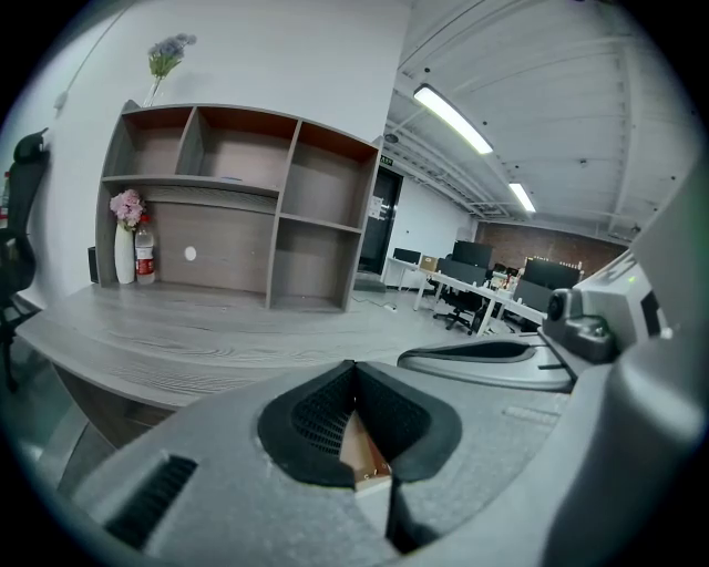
<question>In this picture, how far from the camera is the point at (283, 140), in feet? Return JSON.</question>
<answer>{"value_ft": 1.4}</answer>
<question>Along the viewing direction, how far away is the point at (227, 313), in feet? Return JSON.</question>
<answer>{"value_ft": 1.2}</answer>
<question>I want to know how far the point at (227, 313) is from the point at (461, 222). Answer in feet. Return JSON.</question>
<answer>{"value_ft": 18.1}</answer>
<question>Depth of the point at (462, 331) from the viewer, in feet? Return JSON.</question>
<answer>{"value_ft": 7.4}</answer>
<question>Which of the point at (361, 360) and the point at (469, 163) is at the front, depth-wise? Return JSON.</question>
<answer>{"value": "point at (361, 360)"}</answer>
<question>For this image, determine the depth of the point at (461, 222). Answer in feet. Return JSON.</question>
<answer>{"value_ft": 14.0}</answer>
